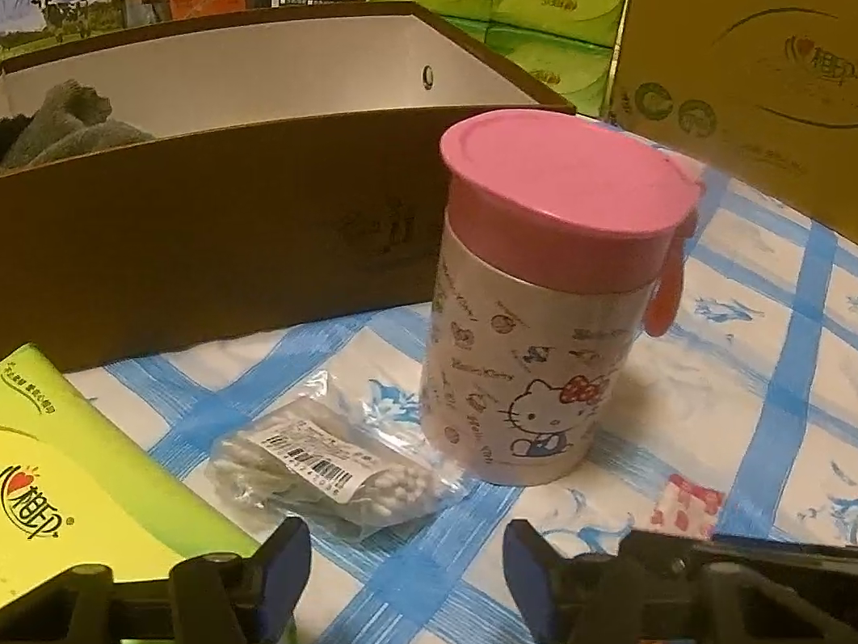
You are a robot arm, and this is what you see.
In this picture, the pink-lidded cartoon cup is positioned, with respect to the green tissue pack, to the right.
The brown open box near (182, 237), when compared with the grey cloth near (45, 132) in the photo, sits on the right.
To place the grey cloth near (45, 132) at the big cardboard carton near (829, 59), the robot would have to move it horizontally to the right in the image.
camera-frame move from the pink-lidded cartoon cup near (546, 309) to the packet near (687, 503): 3 inches right, 3 inches down and 2 inches forward
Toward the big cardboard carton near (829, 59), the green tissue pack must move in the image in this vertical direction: up.
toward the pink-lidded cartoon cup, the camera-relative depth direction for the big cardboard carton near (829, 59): closer
